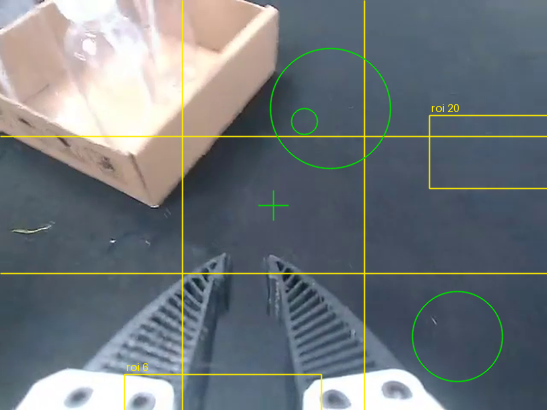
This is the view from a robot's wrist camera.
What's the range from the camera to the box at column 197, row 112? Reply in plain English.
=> Around 237 millimeters.
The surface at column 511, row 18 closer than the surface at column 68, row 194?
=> no
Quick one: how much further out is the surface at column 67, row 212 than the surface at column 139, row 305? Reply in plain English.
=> 31 millimeters farther.
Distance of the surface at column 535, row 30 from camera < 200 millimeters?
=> no
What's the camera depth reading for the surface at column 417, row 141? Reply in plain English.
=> Close to 246 millimeters.
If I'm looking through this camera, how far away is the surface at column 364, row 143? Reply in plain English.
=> Around 248 millimeters.
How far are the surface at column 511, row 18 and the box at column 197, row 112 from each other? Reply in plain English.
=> Approximately 255 millimeters.
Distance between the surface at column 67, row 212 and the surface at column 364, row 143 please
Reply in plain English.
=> The distance is about 187 millimeters.
